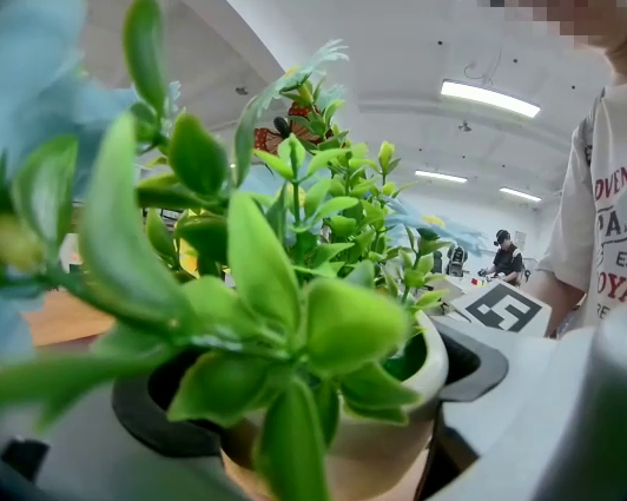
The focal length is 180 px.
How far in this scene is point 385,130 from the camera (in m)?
2.96

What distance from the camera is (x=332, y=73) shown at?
4.912 feet

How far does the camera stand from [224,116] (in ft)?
10.10

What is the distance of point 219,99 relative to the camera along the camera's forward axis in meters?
2.57

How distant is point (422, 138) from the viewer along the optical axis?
2.85 m

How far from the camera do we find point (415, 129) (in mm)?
2662

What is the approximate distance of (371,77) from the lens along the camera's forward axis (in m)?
1.86

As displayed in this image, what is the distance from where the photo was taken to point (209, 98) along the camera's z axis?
252.4cm
